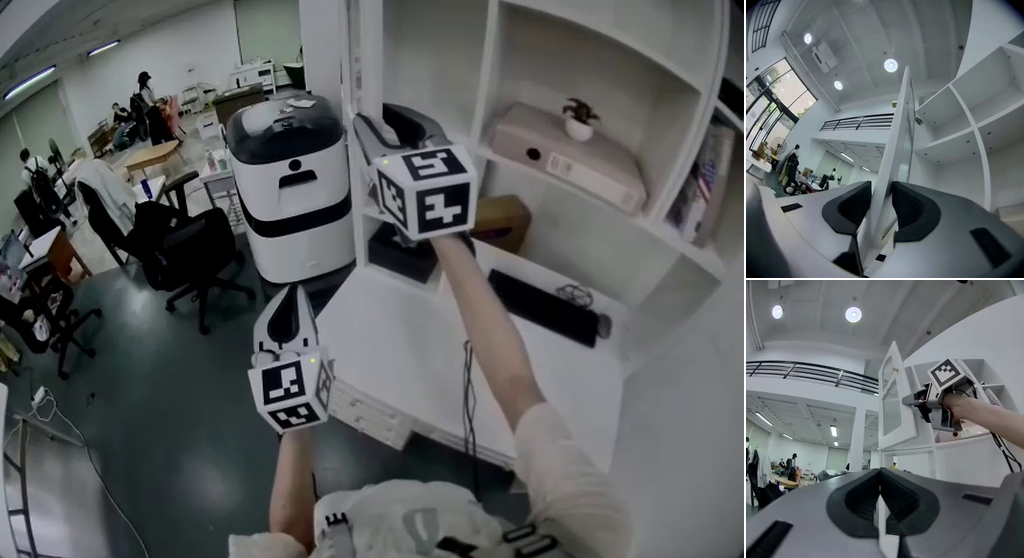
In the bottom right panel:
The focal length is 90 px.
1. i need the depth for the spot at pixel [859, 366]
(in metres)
3.21
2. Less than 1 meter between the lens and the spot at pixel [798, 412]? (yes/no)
No
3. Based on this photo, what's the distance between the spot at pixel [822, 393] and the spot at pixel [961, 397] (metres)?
2.38
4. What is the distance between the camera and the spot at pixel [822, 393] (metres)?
1.84
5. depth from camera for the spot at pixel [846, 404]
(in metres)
2.00
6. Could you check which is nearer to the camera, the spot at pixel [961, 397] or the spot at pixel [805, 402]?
spot at pixel [961, 397]
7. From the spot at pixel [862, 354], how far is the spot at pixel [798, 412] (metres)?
3.35
